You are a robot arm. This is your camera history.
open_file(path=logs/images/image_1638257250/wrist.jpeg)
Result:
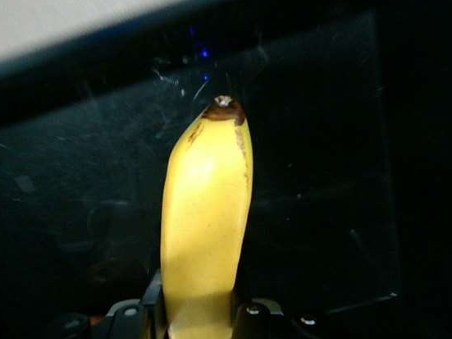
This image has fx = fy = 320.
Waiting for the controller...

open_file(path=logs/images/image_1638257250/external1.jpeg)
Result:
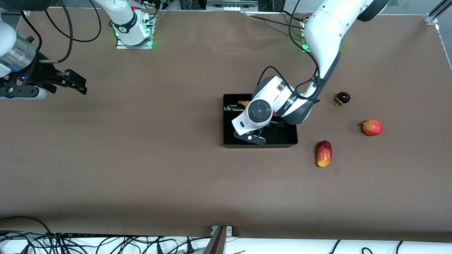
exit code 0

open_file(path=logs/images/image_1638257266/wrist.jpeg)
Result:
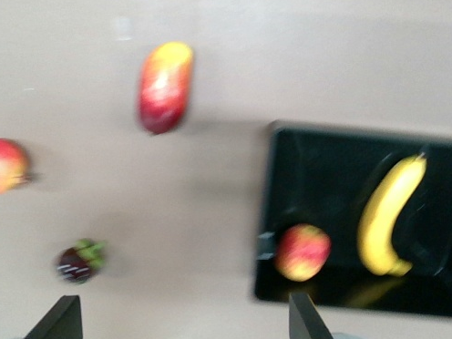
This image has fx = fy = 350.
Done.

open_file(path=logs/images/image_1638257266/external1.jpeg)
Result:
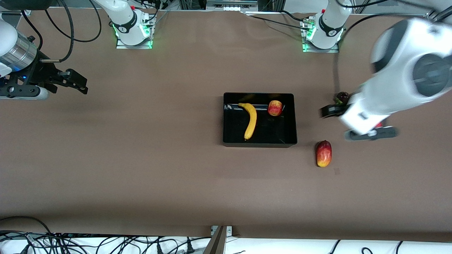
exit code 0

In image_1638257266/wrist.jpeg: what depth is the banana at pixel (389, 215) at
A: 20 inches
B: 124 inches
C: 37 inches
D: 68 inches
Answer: A
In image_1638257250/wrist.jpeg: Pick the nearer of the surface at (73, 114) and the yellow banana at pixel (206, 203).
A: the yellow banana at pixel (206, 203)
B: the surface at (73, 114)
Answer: A
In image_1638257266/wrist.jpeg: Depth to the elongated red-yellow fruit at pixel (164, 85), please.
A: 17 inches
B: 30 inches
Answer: A
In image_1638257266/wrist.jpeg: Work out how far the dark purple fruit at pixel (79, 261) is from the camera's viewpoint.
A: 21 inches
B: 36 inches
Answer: A
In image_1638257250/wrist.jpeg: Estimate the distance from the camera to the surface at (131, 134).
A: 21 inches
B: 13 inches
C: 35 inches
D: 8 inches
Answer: D
